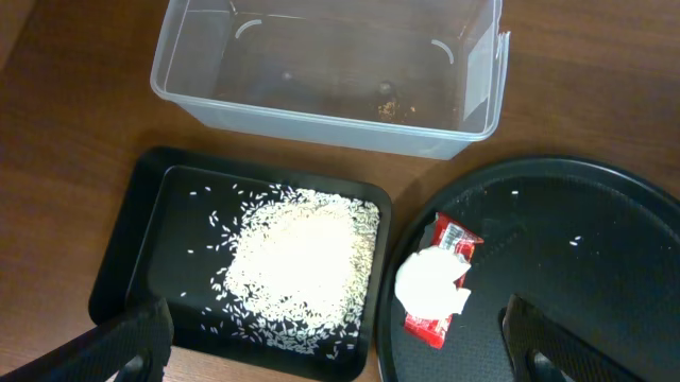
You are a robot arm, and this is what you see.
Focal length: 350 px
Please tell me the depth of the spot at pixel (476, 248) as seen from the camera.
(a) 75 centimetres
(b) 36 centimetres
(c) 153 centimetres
b
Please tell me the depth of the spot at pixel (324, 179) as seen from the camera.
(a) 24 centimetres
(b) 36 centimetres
b
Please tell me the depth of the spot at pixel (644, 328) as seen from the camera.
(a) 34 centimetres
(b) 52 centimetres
a
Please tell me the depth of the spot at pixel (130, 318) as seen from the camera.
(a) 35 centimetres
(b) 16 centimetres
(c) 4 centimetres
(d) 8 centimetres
d
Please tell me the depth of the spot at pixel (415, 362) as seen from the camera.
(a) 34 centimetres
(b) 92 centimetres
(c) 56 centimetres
a
